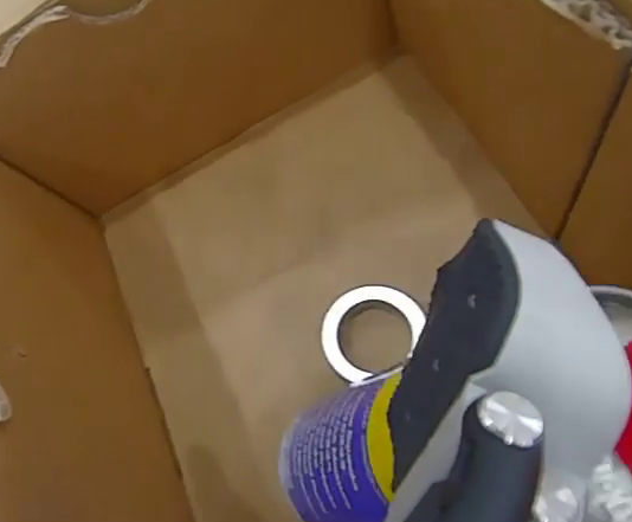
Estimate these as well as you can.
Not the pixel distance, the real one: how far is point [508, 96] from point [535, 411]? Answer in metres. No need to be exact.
0.20 metres
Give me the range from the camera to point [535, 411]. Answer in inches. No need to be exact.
3 inches
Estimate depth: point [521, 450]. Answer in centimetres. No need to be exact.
8 centimetres
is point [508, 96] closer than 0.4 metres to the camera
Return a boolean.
true
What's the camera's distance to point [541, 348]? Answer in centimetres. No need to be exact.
9 centimetres
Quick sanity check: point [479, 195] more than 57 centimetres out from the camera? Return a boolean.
false
